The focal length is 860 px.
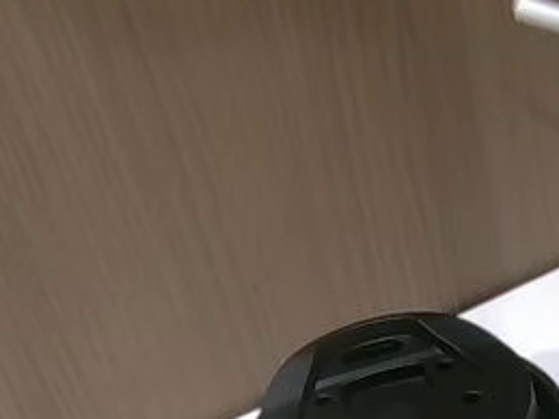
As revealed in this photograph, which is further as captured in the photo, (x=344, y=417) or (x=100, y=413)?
(x=100, y=413)

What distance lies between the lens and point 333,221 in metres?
0.396

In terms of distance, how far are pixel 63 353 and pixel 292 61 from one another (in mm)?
156

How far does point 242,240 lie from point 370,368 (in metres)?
0.167

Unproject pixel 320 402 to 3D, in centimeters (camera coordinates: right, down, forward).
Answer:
(1.1, 5.0, 21.7)

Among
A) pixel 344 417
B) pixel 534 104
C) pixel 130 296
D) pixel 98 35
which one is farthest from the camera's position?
pixel 534 104

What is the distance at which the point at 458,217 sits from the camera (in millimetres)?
422

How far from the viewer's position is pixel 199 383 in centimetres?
39.5

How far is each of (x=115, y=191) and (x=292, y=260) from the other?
0.288ft

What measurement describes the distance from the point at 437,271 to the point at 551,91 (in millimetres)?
105

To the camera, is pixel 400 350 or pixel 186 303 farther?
pixel 186 303

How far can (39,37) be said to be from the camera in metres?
0.329

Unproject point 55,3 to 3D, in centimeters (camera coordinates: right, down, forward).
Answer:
(-8.0, -7.4, 32.7)

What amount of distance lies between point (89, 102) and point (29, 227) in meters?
0.055

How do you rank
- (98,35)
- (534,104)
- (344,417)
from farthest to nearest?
(534,104)
(98,35)
(344,417)

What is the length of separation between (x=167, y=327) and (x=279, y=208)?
0.238 feet

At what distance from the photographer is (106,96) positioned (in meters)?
0.343

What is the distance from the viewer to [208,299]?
0.384 meters

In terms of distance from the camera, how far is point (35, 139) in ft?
1.109

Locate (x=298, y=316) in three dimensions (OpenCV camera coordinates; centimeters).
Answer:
(0.9, 5.1, 40.4)

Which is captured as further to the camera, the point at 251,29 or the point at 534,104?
the point at 534,104

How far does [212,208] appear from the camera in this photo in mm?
373

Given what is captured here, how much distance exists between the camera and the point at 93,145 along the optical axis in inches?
13.64
